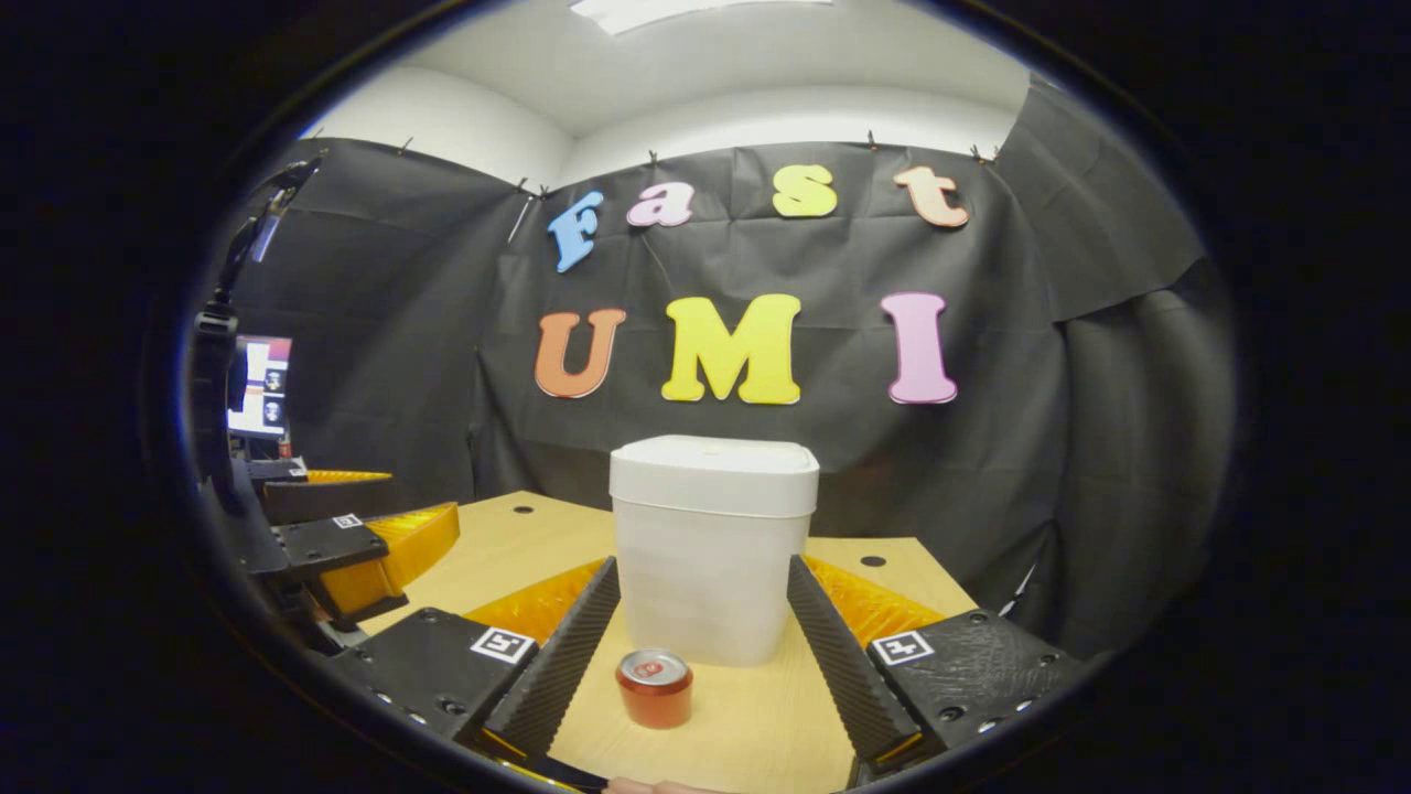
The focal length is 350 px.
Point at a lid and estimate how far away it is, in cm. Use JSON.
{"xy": [714, 463], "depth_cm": 30.6}
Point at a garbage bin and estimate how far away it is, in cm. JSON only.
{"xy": [711, 550], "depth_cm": 29.8}
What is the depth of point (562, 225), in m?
1.059
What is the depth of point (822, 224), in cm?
81.5
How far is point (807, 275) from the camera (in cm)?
82.2
